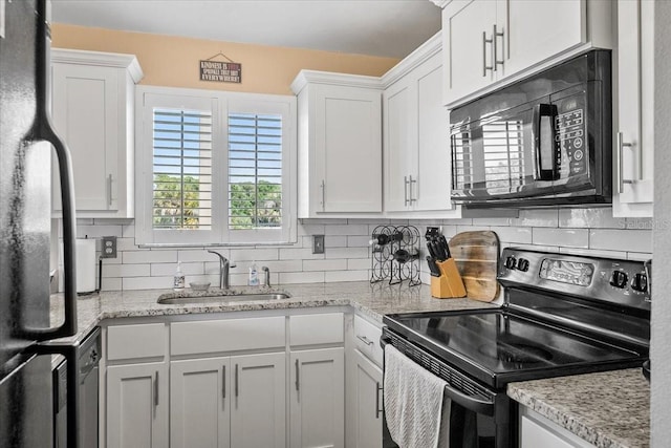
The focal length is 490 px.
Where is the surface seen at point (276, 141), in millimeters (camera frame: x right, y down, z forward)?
(-380, -532, 3129)

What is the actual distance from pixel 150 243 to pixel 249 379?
104 centimetres

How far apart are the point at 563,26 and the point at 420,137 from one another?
3.73ft

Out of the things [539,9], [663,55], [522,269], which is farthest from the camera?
[522,269]

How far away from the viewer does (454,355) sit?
1.47m

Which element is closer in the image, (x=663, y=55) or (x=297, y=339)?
(x=663, y=55)

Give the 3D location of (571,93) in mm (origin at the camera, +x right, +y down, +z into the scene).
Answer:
(695, -382, 1433)

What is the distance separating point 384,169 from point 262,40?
1109mm

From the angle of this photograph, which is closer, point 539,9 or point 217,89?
point 539,9

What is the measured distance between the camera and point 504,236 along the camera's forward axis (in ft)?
7.64

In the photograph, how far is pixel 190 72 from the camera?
3.01m

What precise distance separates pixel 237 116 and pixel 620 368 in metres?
2.46

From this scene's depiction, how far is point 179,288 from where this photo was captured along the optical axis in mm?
2881

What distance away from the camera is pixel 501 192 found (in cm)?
177

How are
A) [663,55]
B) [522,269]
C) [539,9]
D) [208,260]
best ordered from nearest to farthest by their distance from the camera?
[663,55] < [539,9] < [522,269] < [208,260]

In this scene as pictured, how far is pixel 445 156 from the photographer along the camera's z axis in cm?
229

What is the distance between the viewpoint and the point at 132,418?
7.52 feet

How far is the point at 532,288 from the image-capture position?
201 centimetres

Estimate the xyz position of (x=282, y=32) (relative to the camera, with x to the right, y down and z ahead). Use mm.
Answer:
(-317, -1148, 2916)

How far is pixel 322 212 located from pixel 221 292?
2.52ft

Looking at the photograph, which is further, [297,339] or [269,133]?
[269,133]

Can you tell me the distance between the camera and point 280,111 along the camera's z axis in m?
3.13

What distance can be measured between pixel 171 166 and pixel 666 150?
2726 millimetres
